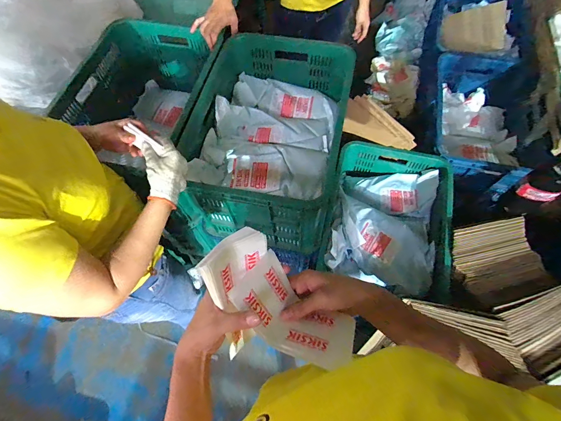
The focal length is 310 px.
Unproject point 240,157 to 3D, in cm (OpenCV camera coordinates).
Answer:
(-10.5, -13.9, 81.5)

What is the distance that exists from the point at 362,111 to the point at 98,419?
1480 mm

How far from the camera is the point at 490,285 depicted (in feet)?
2.69

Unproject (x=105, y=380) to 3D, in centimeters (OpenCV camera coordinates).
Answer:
(-70.0, 68.0, 124.5)

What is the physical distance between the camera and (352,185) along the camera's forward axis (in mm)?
1131

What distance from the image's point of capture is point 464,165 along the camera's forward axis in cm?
103.1

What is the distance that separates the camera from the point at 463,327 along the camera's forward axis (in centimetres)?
74.0

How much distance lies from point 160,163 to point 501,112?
1280 mm

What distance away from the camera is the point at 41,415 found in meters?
1.20

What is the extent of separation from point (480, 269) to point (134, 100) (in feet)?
3.91

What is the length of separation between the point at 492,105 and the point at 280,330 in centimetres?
133.2

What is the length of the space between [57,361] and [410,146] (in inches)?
62.62

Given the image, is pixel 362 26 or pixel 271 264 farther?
pixel 362 26

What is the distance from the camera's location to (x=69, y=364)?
4.151 feet

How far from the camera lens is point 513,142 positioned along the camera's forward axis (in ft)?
3.81

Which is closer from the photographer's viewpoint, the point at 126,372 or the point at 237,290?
the point at 237,290

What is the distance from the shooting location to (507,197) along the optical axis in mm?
1071

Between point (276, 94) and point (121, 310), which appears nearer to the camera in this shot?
point (121, 310)

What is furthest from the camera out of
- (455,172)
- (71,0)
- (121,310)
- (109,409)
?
(109,409)

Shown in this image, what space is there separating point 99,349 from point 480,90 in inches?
73.84

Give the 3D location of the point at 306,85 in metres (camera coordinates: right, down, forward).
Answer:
(0.079, -0.377, 0.941)

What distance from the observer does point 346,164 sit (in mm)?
1149

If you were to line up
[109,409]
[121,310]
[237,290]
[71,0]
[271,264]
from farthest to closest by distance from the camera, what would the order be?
[109,409] > [71,0] > [121,310] > [271,264] > [237,290]
